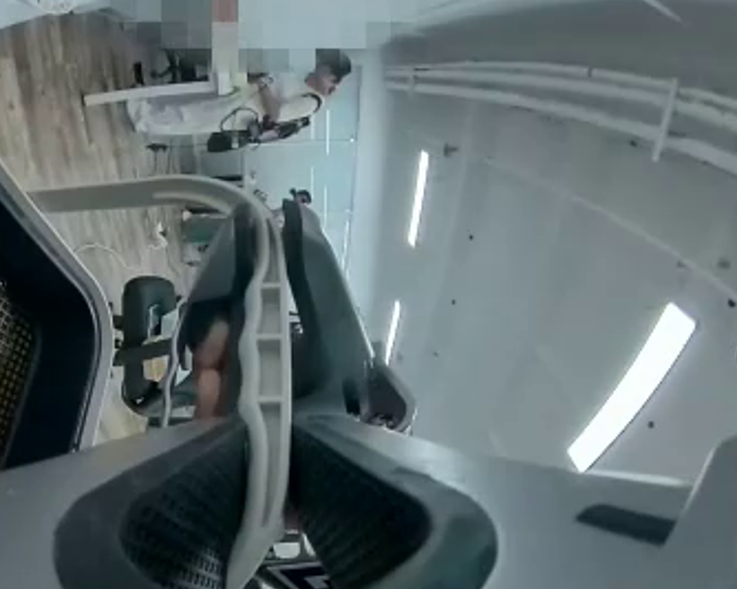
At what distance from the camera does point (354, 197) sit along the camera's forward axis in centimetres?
459.1

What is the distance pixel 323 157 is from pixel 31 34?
3745mm

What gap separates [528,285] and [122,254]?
3.604 metres

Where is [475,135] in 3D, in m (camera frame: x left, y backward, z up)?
(-1.276, -3.641, 1.733)

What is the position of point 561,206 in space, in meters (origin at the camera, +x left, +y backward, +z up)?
(-1.754, -2.938, 0.736)

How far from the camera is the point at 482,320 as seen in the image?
418.5cm

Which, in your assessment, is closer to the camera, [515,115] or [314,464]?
[314,464]

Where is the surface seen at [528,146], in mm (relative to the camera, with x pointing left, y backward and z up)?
(-1598, -3095, 1355)

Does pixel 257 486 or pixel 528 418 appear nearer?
pixel 257 486

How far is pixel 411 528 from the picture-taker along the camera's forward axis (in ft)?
0.230

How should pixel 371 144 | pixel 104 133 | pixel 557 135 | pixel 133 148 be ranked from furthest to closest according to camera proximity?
pixel 371 144 > pixel 557 135 > pixel 133 148 > pixel 104 133

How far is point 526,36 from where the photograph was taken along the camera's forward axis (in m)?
1.984

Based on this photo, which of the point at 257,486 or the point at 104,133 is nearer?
the point at 257,486

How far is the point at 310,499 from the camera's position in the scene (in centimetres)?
10.1

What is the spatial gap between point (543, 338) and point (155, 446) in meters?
3.795

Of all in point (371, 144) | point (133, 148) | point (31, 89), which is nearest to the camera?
point (31, 89)

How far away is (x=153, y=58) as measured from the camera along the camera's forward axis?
1.792 metres

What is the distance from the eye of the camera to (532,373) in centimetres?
356.1

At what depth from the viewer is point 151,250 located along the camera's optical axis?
2.025 meters

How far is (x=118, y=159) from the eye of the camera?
1.468 meters

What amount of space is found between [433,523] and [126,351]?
1.194m

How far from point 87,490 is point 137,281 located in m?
1.212

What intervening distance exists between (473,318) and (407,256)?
1.333 metres
